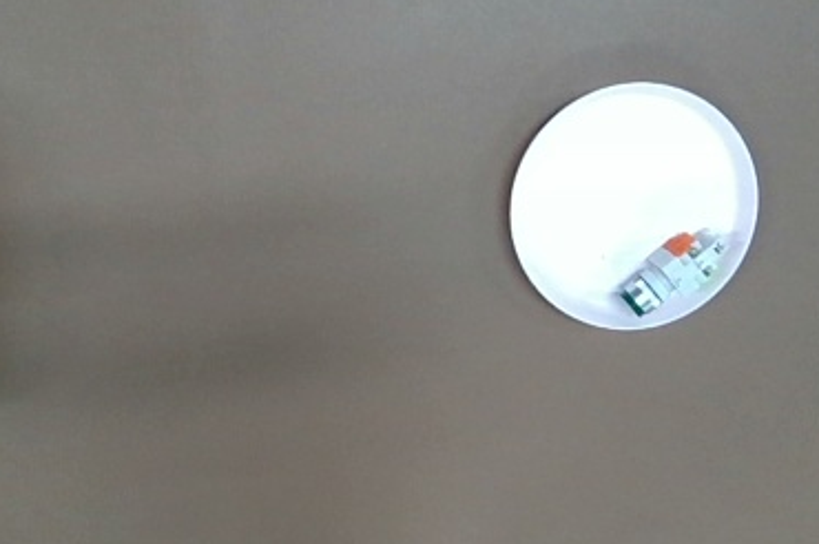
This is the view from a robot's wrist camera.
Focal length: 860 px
How far away from the viewer does the white plate at (x=640, y=164) sit (centimeters)? Answer in JSON.
=> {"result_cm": 63.6}
need width of the white plate at (x=640, y=164)
(Unit: centimeters) Answer in JSON.
=> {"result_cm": 18.4}
